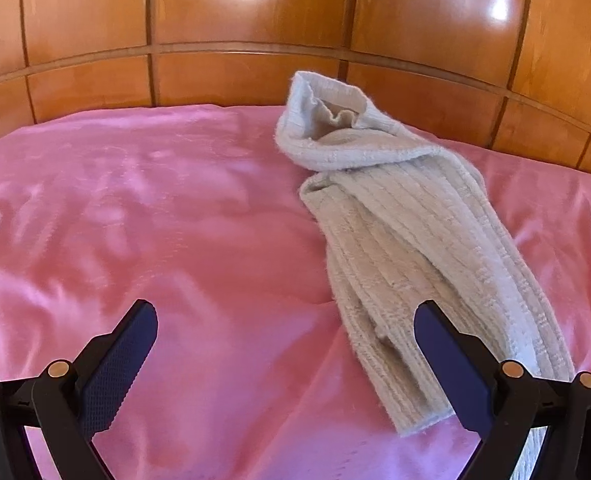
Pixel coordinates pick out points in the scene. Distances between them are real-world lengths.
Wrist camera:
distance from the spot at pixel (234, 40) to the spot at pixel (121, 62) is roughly 237mm
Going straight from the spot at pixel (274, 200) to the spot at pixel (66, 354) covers 260mm.
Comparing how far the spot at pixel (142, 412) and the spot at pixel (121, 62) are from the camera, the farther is the spot at pixel (121, 62).
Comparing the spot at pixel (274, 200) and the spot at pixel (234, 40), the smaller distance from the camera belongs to the spot at pixel (274, 200).
